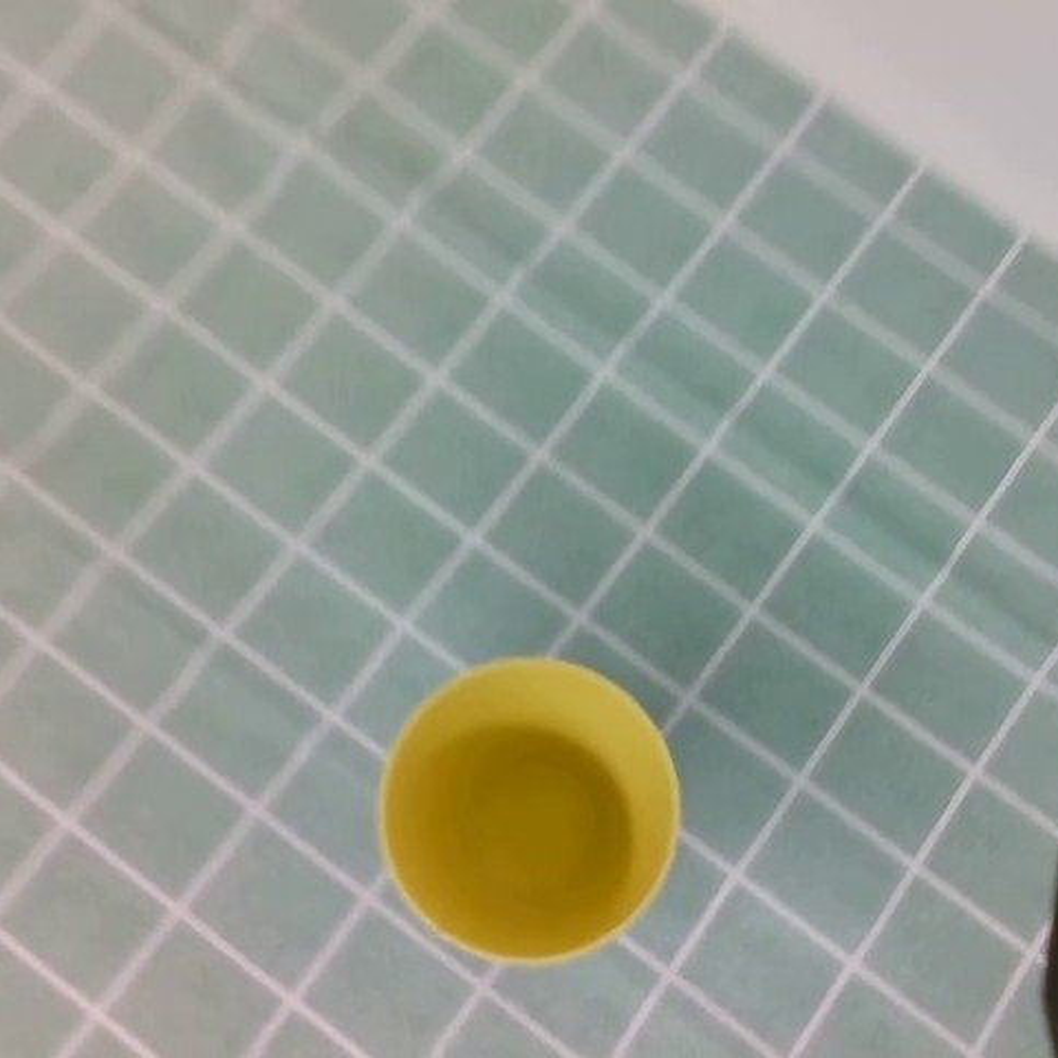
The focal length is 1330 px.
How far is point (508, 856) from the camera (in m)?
0.426
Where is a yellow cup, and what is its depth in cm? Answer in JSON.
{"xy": [530, 810], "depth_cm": 43.0}
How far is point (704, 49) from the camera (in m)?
0.537
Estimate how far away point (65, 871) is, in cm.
44.5
